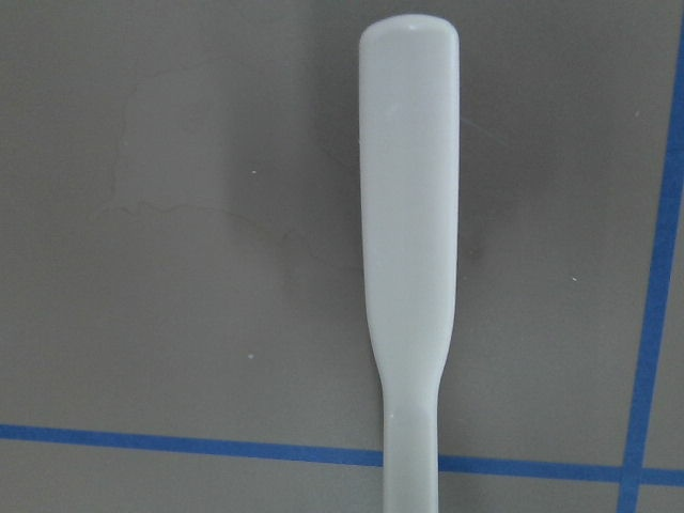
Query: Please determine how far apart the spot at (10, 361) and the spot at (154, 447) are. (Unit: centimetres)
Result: They're about 10.2 centimetres apart.
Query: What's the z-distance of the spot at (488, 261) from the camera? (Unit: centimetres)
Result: I'd say 25.3 centimetres.
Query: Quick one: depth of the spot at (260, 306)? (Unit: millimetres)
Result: Maybe 273 millimetres.
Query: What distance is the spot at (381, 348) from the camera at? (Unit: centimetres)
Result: 21.9 centimetres from the camera.
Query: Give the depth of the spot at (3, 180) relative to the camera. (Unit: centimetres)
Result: Roughly 27.4 centimetres.
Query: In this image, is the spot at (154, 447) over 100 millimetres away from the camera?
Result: yes
